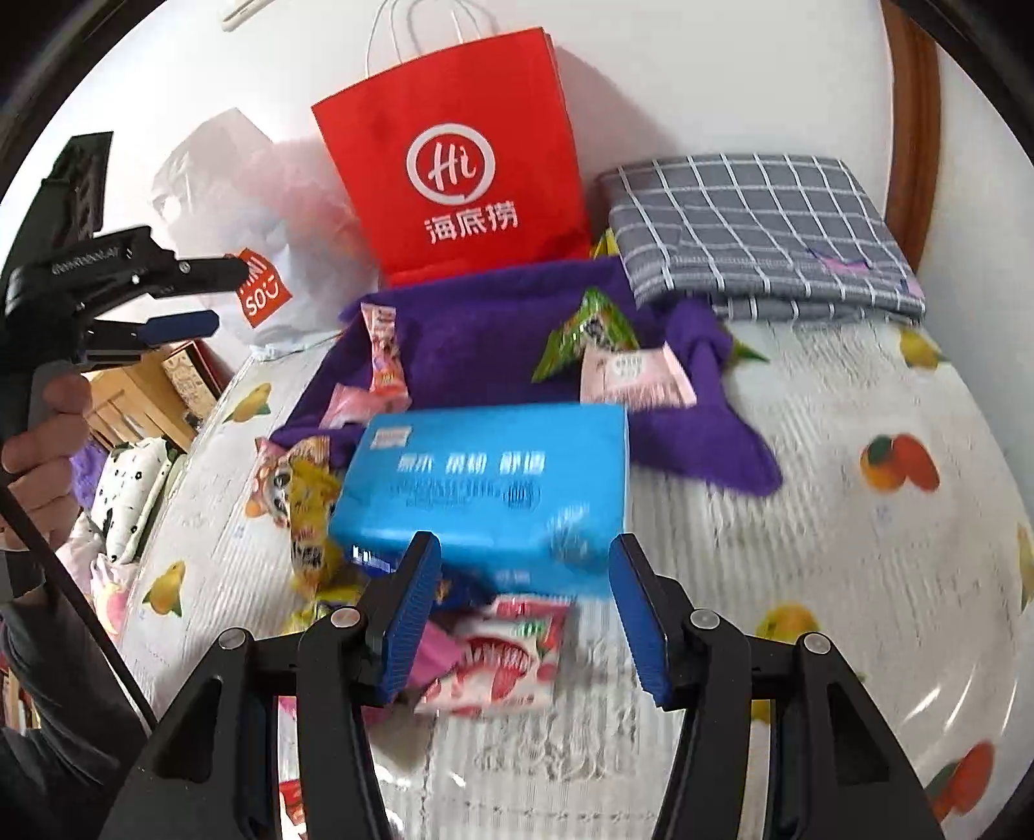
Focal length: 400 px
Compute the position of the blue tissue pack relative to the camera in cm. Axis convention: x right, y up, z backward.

(-0.2, -2.3, -17.7)

